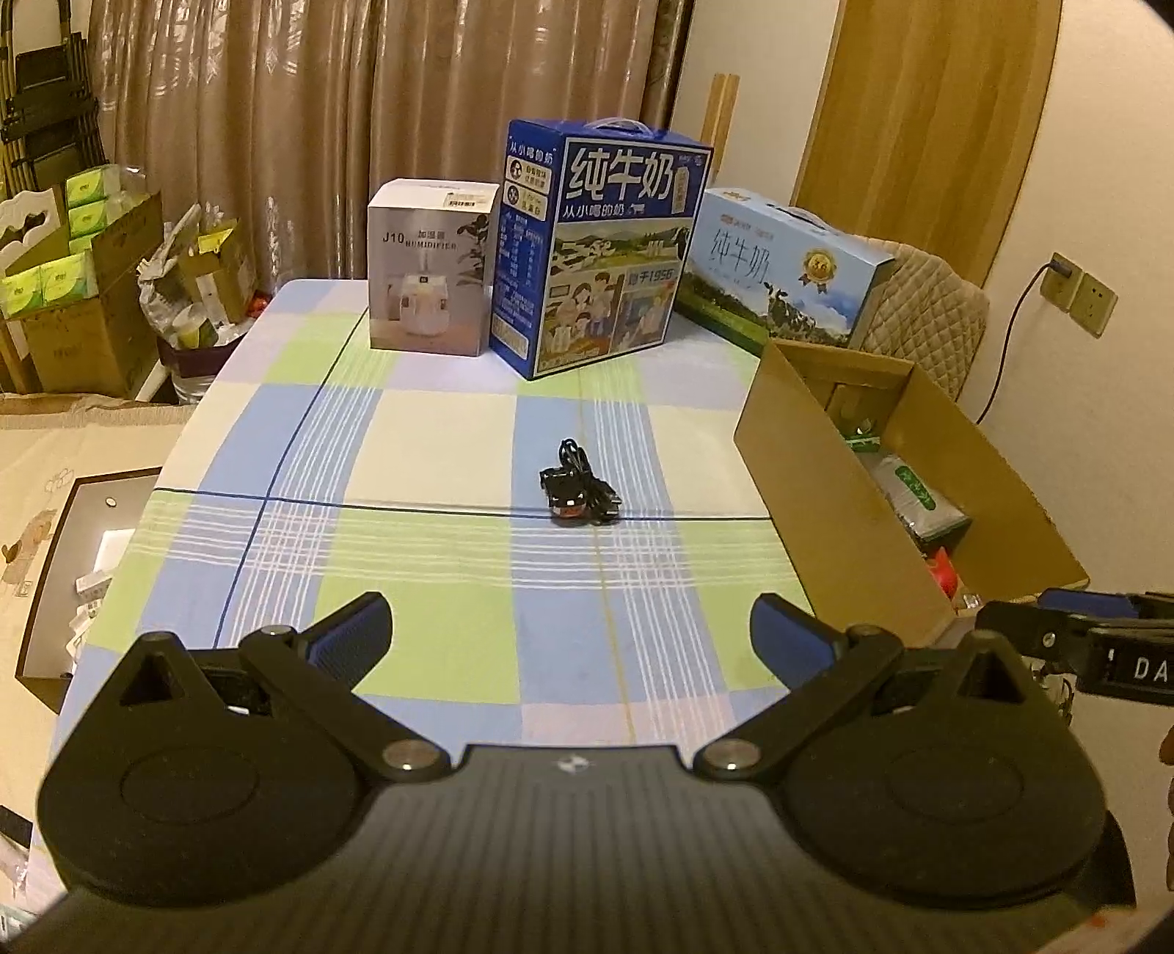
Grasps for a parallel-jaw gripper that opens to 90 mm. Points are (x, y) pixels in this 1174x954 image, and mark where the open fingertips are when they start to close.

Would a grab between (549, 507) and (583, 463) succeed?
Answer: No

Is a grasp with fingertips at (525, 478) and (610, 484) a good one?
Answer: Yes

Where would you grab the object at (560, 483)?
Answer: [[528, 511], [619, 489]]

